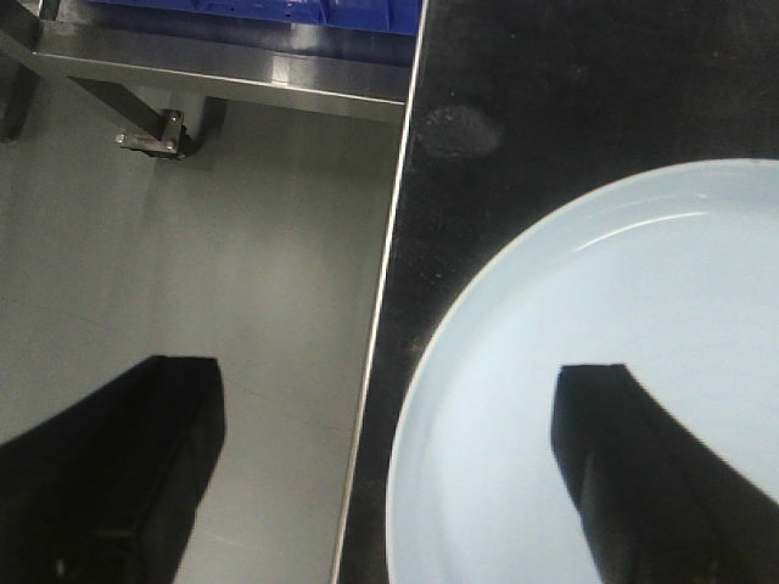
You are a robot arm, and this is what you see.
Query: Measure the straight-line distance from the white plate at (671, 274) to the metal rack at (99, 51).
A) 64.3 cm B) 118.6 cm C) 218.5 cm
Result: A
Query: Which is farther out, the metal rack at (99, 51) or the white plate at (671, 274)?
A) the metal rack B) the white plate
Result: A
